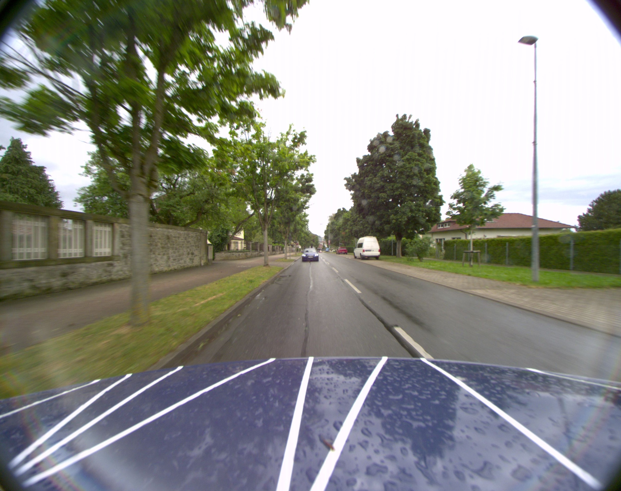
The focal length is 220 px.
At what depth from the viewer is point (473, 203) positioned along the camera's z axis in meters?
11.7

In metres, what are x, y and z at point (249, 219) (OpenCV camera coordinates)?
(-7.20, -3.24, 25.37)

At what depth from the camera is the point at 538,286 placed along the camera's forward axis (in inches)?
291

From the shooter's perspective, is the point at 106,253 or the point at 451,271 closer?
the point at 106,253

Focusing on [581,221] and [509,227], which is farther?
[581,221]

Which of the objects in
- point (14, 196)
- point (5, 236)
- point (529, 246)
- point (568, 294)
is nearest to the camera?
point (5, 236)

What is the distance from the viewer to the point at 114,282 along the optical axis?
26.7 ft

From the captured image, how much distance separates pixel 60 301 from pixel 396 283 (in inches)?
429

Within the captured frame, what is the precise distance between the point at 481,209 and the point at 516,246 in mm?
5651

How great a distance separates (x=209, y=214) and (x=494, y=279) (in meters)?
17.9

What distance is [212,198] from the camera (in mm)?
15737

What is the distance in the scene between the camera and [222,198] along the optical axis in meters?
15.0

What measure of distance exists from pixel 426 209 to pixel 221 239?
2025 centimetres

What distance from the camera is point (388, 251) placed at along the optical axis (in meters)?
38.1

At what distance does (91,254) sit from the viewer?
7397 millimetres

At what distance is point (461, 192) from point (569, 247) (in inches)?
231

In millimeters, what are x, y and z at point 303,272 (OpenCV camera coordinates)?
(-508, 1596, 14041)

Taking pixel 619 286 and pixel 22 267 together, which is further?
pixel 619 286

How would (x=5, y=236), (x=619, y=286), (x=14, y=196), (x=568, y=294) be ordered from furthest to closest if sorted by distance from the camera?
1. (x=14, y=196)
2. (x=619, y=286)
3. (x=568, y=294)
4. (x=5, y=236)

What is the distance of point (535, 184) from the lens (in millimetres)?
7573

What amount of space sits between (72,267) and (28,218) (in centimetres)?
172

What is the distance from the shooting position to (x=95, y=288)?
741 centimetres

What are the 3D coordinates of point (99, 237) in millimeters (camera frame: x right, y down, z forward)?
(-7482, -362, 7687)
